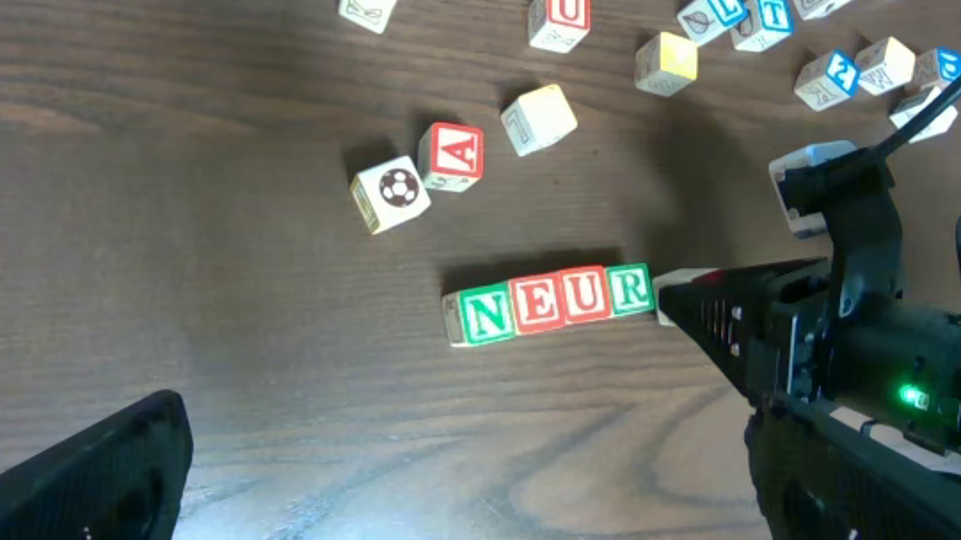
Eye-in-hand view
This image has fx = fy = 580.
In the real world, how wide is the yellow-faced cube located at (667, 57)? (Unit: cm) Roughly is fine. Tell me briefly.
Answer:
Just about 4 cm.
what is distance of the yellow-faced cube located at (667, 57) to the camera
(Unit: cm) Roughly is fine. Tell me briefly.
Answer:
About 38 cm from the camera.
